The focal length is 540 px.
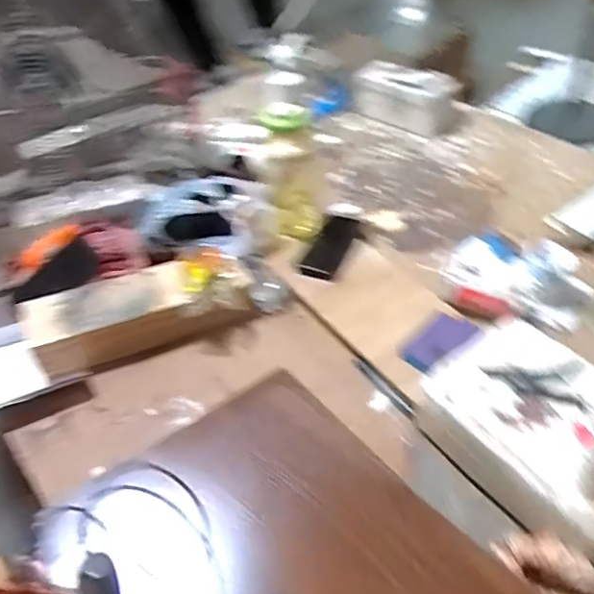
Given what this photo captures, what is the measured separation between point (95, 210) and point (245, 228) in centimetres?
28.0

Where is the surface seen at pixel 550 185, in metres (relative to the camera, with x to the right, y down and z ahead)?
(0.537, -0.237, 1.117)

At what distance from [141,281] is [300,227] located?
0.329 m

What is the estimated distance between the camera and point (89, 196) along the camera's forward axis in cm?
103.9

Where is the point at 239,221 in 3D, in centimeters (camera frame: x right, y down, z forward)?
(-10.7, -14.2, 102.3)

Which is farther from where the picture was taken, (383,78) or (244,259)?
(383,78)

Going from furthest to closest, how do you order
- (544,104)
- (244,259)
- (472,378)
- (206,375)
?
(544,104) → (244,259) → (206,375) → (472,378)

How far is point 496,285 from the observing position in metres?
0.870

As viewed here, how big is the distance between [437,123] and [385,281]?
0.666 metres

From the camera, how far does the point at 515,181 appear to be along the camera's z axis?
1.148 metres

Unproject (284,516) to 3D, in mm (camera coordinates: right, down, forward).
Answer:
(-12, 229, 576)

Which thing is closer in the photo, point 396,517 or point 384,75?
point 396,517

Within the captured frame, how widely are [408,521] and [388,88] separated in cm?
109.4

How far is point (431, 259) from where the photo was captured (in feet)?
3.325

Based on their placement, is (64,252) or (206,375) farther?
(64,252)

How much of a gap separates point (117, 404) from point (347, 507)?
1.334 feet

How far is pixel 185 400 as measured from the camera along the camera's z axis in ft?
2.700

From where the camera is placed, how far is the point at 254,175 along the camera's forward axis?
1184 mm

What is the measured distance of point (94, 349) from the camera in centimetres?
86.1

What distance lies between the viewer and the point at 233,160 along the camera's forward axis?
3.866 feet

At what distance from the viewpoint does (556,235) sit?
39.56 inches

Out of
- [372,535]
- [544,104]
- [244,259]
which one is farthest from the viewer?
[544,104]

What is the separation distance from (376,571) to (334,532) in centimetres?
5.5
